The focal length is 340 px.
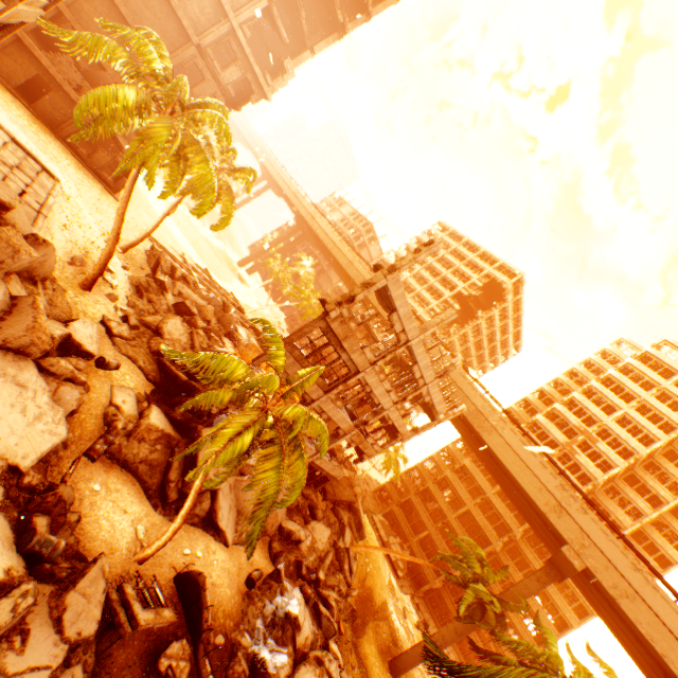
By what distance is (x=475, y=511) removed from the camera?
44.0m

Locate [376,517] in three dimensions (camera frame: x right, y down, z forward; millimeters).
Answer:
(4937, 23432, 44500)

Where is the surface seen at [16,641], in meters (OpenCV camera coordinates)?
(-7.04, 6.60, 7.39)

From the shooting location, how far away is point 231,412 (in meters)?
20.2

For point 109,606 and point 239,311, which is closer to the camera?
point 109,606

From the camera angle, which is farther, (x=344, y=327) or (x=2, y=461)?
(x=344, y=327)

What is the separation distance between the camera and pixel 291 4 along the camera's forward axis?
95.1 ft

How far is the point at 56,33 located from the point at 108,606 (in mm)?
20546

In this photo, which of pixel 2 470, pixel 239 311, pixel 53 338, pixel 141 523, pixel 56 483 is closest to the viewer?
pixel 2 470

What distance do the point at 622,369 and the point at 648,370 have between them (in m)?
2.80

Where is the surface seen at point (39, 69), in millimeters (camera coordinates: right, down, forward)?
(-20015, -18031, 22672)

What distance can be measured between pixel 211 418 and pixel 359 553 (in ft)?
68.9

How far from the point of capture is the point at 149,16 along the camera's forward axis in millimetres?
23078

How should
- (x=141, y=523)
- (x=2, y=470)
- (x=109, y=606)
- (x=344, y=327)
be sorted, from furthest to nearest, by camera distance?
(x=344, y=327), (x=141, y=523), (x=109, y=606), (x=2, y=470)

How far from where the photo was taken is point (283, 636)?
14430mm

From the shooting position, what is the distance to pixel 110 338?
52.9 feet

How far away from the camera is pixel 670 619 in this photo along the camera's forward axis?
71.0 ft

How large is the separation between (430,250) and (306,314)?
42187 mm

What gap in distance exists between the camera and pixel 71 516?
34.6 feet

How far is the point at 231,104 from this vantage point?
31.2 metres

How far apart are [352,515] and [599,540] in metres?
18.7

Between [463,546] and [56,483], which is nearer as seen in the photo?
[56,483]

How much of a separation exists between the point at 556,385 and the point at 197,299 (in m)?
54.5
